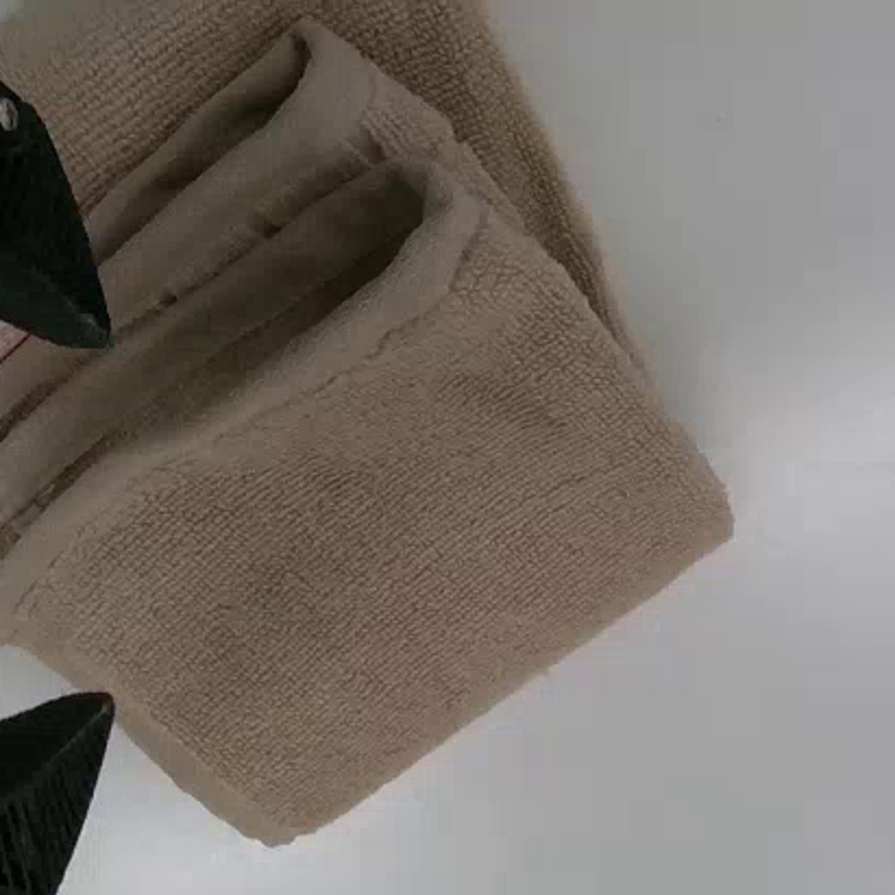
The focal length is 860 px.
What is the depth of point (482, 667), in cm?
26.5
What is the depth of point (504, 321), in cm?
22.1
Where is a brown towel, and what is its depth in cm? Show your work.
Location: (329, 560)
Endpoints: (170, 770), (583, 298)
Size in pixels = sqrt((583 - 170)^2 + (770 - 298)^2) = 627 px
Physical size ≈ 18.2 cm
Depth = focal length * physical size / size in pixels = 860 * 18.2 / 627 = 25.0 cm
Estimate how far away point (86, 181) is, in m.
0.208
